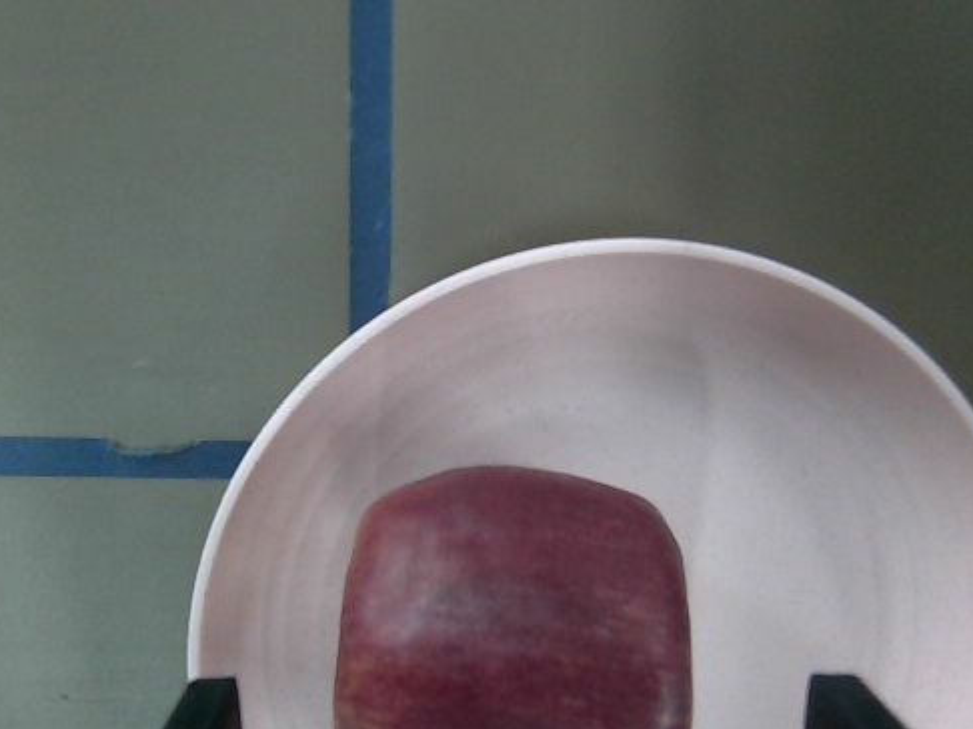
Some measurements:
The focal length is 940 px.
How far would the fingers have to move in a straight line to touch the apple at (x=513, y=669)? Give it in m. Reply in plain English.
Straight-line range from the fingertips to the apple at (x=513, y=669): 0.006 meters.

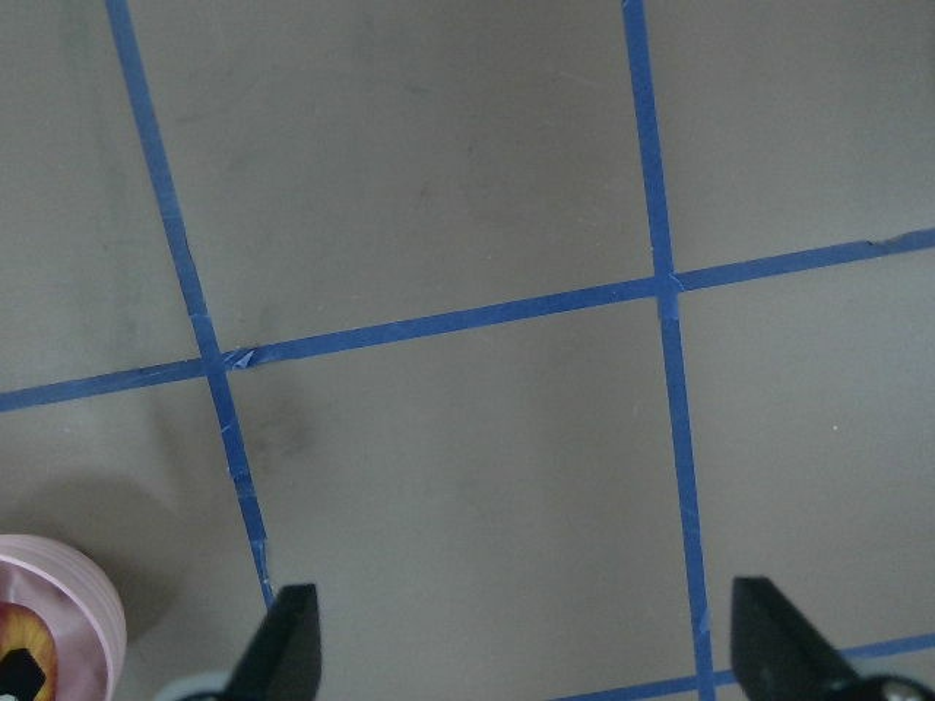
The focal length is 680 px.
How far would the fingers have to move in a straight line to touch the apple at (x=24, y=628)? Give it in m. Reply in plain English.
Straight-line range from the fingertips to the apple at (x=24, y=628): 0.277 meters.

